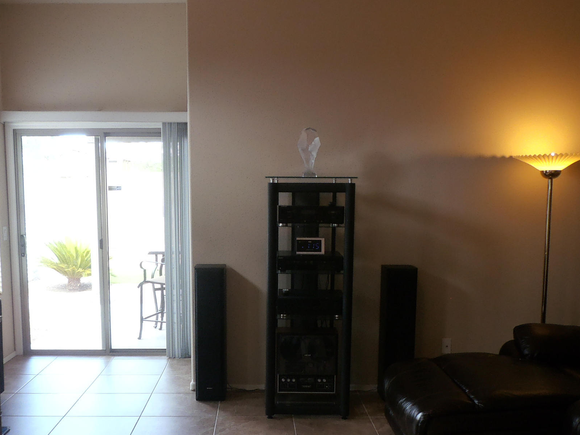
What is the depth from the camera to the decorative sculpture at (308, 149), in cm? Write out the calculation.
Edges: (308, 127), (308, 176)
True size across the line of sight ≈ 32.3 cm
Size in the image = 176 − 127 = 49 px
Focal length ≈ 670 px
Depth = focal length × true size / size in the image = 670 × 32.3 / 49 = 441.7 cm
